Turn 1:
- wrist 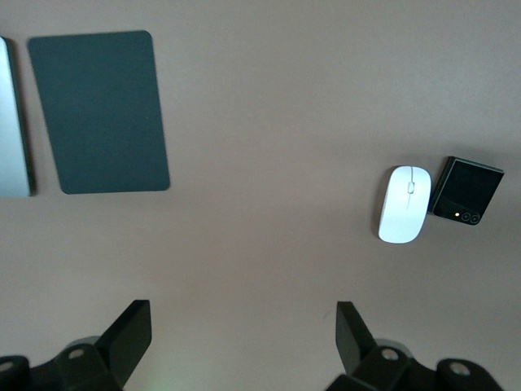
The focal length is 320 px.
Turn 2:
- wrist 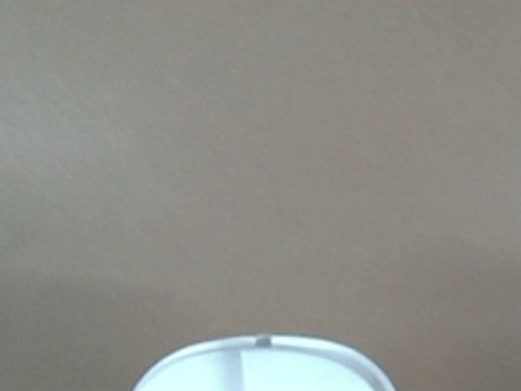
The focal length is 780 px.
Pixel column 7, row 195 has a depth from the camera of 0.333 m.
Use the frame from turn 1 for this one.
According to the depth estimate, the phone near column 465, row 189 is 0.427 m from the camera.
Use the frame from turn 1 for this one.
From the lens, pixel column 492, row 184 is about 0.425 m away.
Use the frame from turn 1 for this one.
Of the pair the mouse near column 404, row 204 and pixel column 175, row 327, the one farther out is pixel column 175, row 327.
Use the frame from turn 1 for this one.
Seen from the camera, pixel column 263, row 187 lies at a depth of 0.447 m.
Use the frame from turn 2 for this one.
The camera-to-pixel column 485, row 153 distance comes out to 0.309 m.
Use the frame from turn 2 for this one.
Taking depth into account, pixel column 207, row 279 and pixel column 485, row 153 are 0.124 m apart.
